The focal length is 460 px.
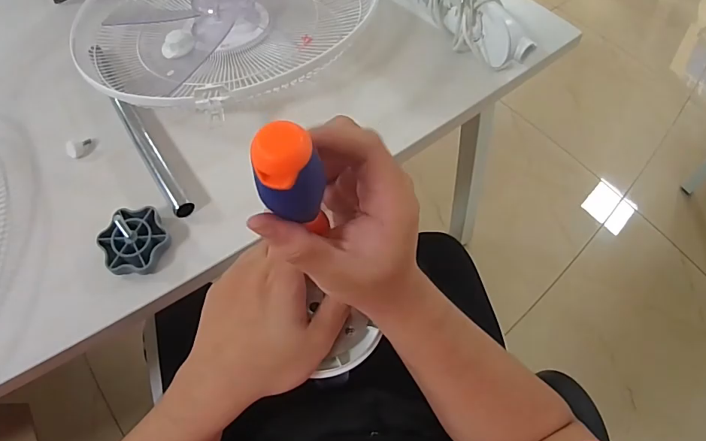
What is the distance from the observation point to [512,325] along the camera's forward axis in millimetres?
1188

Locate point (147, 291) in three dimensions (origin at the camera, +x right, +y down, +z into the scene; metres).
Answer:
(-0.195, 0.074, 0.410)

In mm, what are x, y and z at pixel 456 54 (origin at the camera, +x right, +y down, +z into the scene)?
(145, -224, 592)

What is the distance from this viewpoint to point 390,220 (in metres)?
0.252

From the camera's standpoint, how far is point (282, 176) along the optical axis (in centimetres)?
19.4

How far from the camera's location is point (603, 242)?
1336 mm

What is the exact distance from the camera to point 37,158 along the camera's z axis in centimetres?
49.6

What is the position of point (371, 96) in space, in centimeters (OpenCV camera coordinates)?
(2.3, -15.1, 55.2)

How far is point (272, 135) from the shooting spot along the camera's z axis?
193mm

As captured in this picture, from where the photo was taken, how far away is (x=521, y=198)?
1.374 m

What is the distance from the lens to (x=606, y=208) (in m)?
1.395

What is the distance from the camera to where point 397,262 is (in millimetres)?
268
